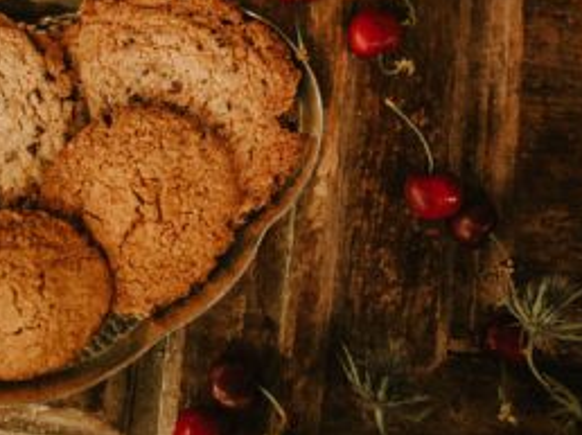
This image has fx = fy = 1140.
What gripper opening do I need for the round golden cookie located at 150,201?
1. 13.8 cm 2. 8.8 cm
2. 8.8 cm

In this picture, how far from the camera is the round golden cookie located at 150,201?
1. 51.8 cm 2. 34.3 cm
1. 51.8 cm

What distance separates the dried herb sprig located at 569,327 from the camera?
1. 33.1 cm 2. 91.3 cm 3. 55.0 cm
3. 55.0 cm

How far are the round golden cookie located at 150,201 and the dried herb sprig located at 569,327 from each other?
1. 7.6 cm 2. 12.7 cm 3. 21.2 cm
3. 21.2 cm

